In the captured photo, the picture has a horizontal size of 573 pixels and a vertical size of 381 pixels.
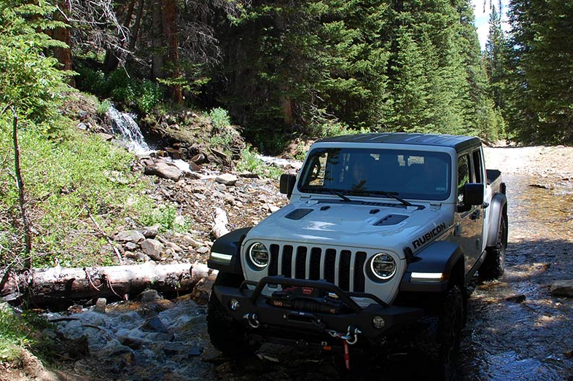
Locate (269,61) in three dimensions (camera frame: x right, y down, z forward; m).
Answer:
(-0.62, -4.85, 21.88)

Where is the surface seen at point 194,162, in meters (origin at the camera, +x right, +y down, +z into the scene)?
(-2.73, -0.83, 17.63)

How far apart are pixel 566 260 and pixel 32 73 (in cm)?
912

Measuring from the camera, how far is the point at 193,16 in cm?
2186

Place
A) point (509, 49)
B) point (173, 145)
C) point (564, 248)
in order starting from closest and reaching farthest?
1. point (564, 248)
2. point (173, 145)
3. point (509, 49)

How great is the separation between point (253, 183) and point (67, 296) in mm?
9060

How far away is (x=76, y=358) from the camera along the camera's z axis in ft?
19.4

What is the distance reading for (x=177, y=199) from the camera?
13.1 metres

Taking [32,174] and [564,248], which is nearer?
[32,174]

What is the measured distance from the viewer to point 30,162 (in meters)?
8.79

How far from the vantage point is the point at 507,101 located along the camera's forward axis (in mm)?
43626

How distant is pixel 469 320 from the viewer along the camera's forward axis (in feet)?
23.2

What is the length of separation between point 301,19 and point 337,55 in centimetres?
214

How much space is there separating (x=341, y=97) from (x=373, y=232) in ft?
75.4

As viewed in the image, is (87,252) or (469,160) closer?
(469,160)

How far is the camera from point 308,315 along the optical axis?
482 cm

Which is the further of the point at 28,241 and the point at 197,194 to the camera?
the point at 197,194

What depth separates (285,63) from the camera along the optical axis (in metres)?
22.1

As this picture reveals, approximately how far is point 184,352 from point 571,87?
9.15 meters

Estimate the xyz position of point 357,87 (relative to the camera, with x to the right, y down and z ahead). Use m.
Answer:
(3.20, -4.61, 25.70)

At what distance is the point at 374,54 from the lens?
2624 cm

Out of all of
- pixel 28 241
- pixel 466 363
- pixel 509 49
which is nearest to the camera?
pixel 466 363

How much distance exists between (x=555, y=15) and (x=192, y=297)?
26.7 metres
